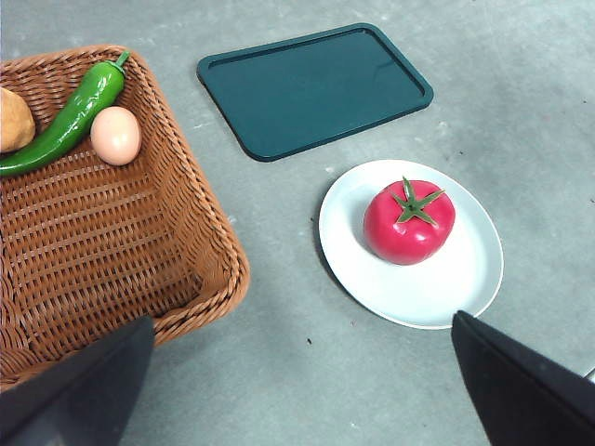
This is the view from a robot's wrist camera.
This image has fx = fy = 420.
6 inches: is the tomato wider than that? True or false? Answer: False.
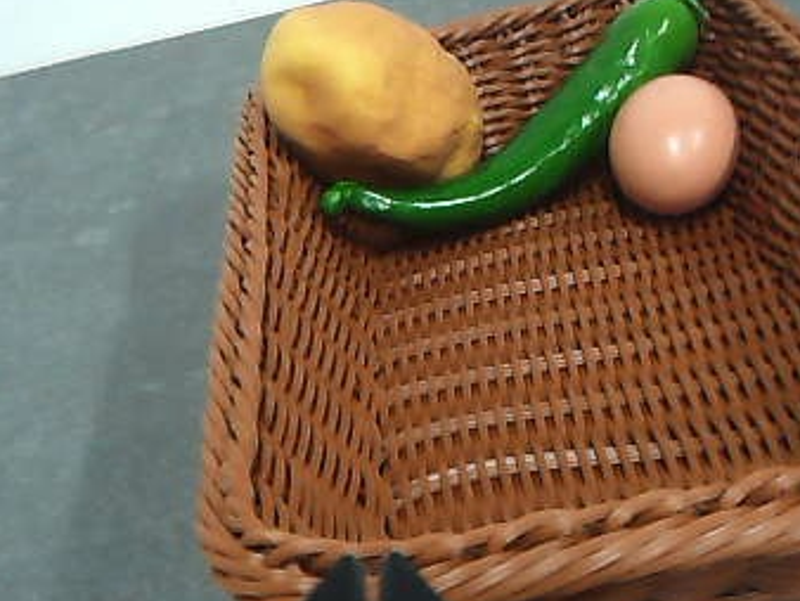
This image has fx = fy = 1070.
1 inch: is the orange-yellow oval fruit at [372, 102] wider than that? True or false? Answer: True.
